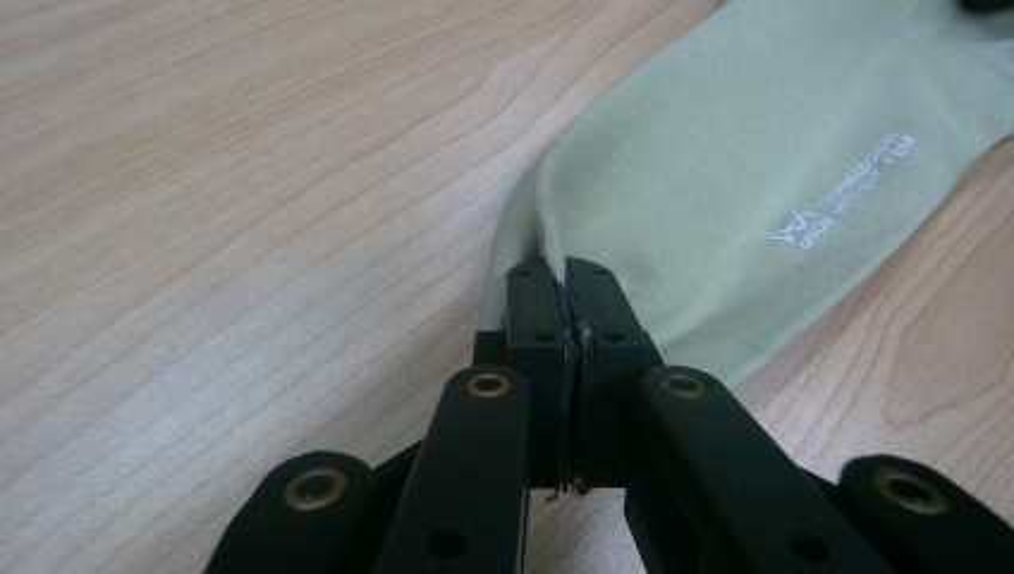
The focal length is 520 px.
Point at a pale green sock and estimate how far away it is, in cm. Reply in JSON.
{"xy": [754, 168], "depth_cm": 12.0}
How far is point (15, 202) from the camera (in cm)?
11.6
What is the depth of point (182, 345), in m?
0.107
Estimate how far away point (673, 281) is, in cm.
10.5
